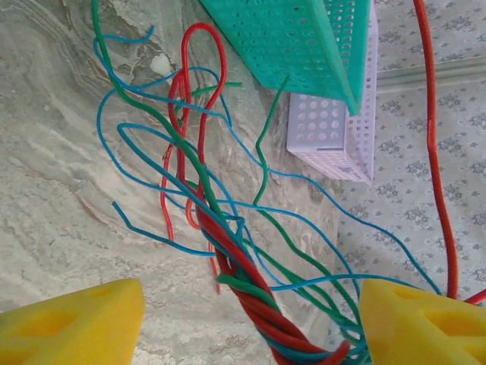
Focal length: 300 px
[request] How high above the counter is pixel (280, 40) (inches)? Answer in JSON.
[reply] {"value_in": 2.4}
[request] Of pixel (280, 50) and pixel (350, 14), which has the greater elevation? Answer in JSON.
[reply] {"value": "pixel (350, 14)"}
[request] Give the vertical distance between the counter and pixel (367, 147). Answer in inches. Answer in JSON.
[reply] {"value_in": 2.8}
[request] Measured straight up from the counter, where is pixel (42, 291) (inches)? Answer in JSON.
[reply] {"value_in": 0.0}
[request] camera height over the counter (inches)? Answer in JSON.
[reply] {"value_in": 6.3}
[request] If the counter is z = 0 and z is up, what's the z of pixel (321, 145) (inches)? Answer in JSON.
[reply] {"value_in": 2.1}
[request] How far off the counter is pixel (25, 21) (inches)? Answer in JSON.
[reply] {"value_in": 0.0}
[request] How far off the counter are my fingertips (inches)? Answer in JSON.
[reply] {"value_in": 4.6}
